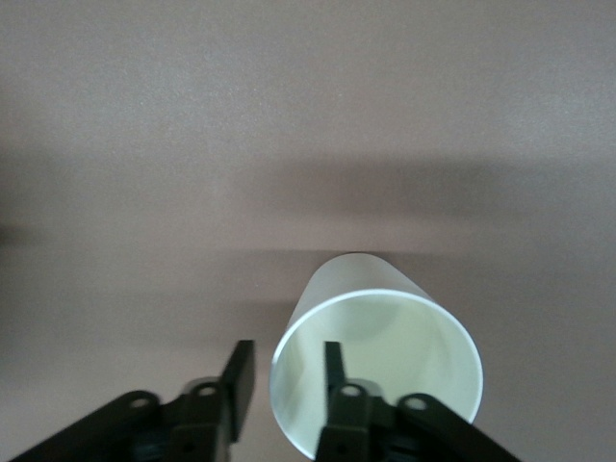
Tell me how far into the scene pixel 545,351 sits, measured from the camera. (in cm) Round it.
22 cm
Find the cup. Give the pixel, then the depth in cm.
386,328, 21 cm
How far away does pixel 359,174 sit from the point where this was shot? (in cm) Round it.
20 cm
